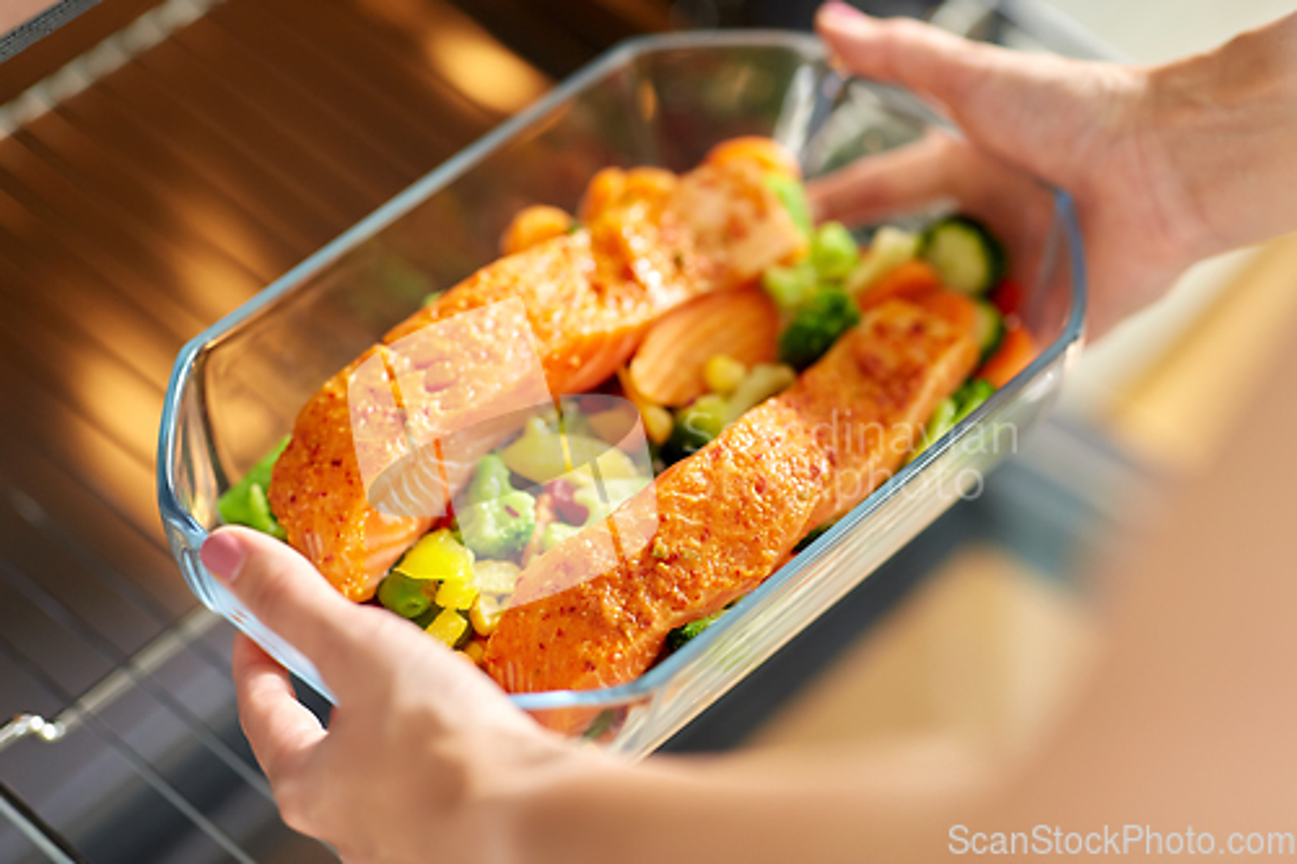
I'm about to grab the green broccoli floret near <496, 512>. How wide is it? -> Roughly 2.7 cm
Guess how far the green broccoli floret near <496, 512> is from the lens. -> Roughly 37.8 cm
How far does the green broccoli floret near <496, 512> sit from the baked salmon fillet near <564, 336>? -> Roughly 5.5 cm
